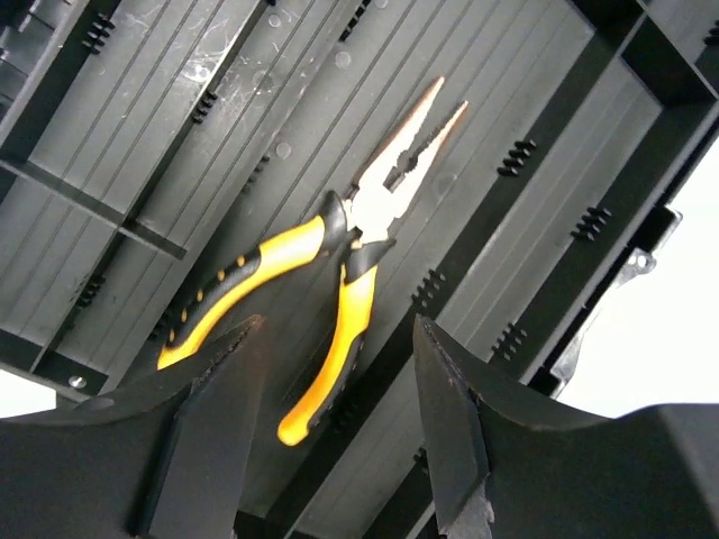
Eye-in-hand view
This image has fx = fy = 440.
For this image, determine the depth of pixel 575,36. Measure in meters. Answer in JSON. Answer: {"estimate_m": 0.191}
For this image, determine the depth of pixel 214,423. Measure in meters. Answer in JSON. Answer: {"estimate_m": 0.093}
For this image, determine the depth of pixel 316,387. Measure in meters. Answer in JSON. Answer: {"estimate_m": 0.190}
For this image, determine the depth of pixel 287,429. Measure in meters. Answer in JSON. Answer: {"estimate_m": 0.188}
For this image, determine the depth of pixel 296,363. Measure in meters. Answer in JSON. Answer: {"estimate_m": 0.197}
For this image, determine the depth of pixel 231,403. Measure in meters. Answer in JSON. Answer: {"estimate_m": 0.106}
